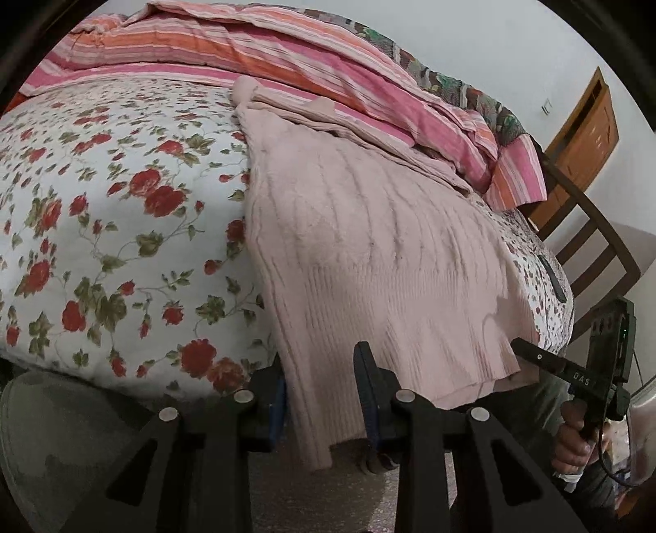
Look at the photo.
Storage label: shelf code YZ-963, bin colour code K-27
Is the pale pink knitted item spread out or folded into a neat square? It is spread out over the bed and hangs down over the edge.
The pale pink knitted sweater at column 369, row 246: more than 10cm from the lens or not? Yes or no? yes
Which is closer: the point at column 427, row 329, the point at column 525, row 326? Answer in a sentence. The point at column 427, row 329 and the point at column 525, row 326 differ in depth, and the closer of them is the point at column 427, row 329.
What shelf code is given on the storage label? The shelf code is YZ-963.
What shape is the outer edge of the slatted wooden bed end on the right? It looks curved, like an arch.
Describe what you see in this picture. A wide-angle view shows black gripper jaws in front of a bed with a floral sheet, a pale pink knitted garment and a striped cloth, while a person's hand holds a black device at the right.
